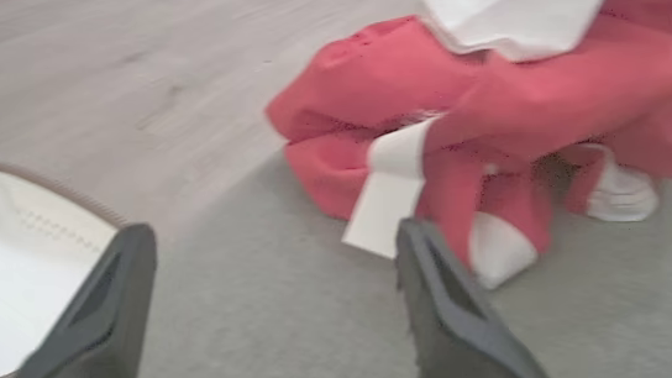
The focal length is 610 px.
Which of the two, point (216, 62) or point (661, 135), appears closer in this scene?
point (661, 135)

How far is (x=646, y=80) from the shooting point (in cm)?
26.1

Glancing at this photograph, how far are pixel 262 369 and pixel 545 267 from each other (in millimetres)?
138

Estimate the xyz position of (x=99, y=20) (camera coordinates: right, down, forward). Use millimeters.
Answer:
(-572, -410, 1410)

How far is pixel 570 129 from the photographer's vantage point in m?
0.245

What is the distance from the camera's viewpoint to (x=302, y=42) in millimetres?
1449

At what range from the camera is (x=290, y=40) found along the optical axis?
57.16 inches

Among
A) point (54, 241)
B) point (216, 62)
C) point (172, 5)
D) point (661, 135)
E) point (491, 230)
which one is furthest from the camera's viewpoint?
point (172, 5)

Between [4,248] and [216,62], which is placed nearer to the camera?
[4,248]

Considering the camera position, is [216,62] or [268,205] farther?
[216,62]

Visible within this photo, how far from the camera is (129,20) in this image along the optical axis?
143.2 cm

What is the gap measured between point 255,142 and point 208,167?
0.360ft

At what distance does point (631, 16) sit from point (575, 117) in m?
0.121

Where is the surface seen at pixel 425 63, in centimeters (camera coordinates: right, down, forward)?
(4.1, -5.9, 28.9)

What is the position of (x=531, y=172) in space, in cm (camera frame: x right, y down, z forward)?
(9.7, -0.8, 31.4)

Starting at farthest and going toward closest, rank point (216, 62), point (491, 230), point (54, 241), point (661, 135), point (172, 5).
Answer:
1. point (172, 5)
2. point (216, 62)
3. point (54, 241)
4. point (661, 135)
5. point (491, 230)

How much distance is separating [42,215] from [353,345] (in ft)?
1.662

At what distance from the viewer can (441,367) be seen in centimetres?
8.4

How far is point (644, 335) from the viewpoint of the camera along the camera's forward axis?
10.15 inches

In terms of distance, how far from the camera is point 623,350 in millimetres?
252

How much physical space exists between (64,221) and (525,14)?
0.515 m

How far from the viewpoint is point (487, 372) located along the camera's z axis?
0.076 m

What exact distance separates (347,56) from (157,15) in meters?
1.312
